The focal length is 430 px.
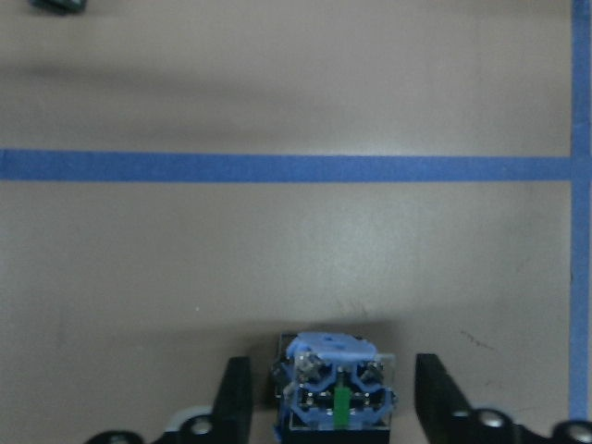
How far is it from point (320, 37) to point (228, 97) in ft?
0.14

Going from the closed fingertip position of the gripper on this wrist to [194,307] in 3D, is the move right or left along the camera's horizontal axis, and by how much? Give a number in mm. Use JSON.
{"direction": "left", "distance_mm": 49}

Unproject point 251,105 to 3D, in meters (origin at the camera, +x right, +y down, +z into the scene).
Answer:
(-0.017, -0.042, 0.152)

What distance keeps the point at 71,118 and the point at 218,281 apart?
72mm

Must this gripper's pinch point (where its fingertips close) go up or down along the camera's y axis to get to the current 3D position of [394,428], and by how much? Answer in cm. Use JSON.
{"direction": "down", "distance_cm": 2.2}

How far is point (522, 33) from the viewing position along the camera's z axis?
0.574 ft

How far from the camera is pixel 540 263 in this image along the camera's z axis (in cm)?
17.9

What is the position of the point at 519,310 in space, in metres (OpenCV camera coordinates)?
(0.092, 0.036, 0.178)

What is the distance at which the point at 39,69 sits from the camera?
0.14 m

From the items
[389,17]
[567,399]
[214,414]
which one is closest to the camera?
[214,414]

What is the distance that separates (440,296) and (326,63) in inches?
3.93

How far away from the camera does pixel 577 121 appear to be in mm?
182

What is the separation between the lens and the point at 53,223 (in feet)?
0.46

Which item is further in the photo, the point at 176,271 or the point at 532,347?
the point at 532,347

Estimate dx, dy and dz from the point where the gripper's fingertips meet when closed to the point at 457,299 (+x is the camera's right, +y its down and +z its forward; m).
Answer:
(0.051, -0.027, 0.011)

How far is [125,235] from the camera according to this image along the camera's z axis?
0.14 metres

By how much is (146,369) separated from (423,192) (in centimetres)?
12.0

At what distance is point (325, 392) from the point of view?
13.3cm

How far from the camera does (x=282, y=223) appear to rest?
0.16 metres

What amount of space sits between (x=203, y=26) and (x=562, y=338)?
0.623 feet

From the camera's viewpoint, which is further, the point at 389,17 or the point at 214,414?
the point at 389,17

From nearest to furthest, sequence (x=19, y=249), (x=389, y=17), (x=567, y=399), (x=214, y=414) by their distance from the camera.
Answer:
(x=214, y=414) < (x=19, y=249) < (x=389, y=17) < (x=567, y=399)

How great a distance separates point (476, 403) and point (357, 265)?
77mm

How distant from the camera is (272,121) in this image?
154 mm

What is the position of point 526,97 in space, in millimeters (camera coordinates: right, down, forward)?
(94, -52, 176)

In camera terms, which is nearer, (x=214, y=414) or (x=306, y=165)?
(x=214, y=414)

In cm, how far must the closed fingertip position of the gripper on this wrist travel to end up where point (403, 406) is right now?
3.3
